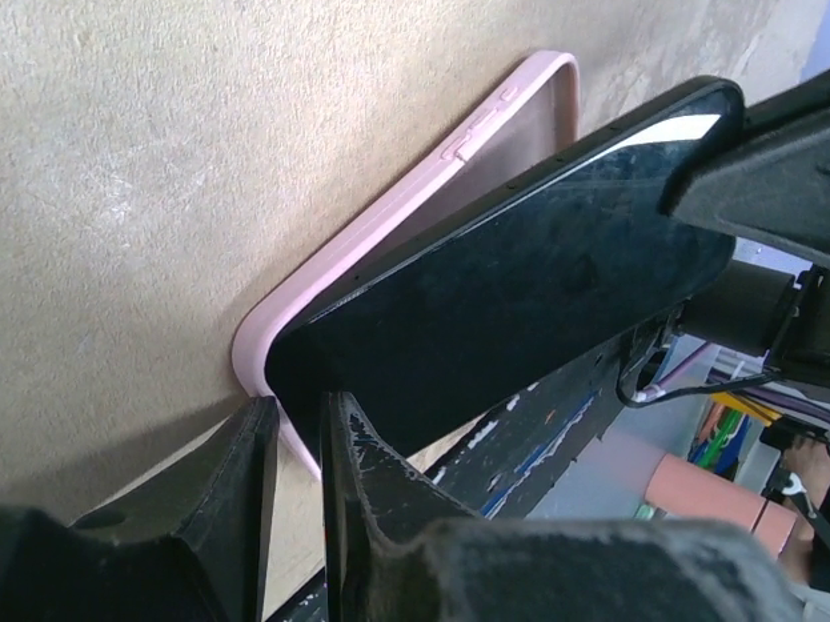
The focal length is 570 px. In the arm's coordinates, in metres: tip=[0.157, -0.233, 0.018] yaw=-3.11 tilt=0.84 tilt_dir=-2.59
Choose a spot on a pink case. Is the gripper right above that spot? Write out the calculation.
Pink case: at (520, 125)
Spot straight below the gripper: (294, 400)
Gap right in the image ≈ 0.110 m
Gap up in the image ≈ 0.059 m
Image right, in the arm's axes = (cos(yaw), sin(yaw)) = (cos(-3.11), sin(-3.11)) = (-1.000, -0.032)
Image up, in the arm's axes = (-sin(yaw), cos(yaw)) = (0.032, -1.000)
Move = gap right × image right + gap up × image up = 0.110 × (-1.000, -0.032) + 0.059 × (0.032, -1.000) = (-0.108, -0.063) m
Goal = tip + move = (0.157, -0.233) + (-0.108, -0.063) = (0.049, -0.296) m
Distance to move = √((-0.108)² + (-0.063)²) = 0.125 m
Lined up (within 0.02 m)? 0.125 ≥ 0.02, so no
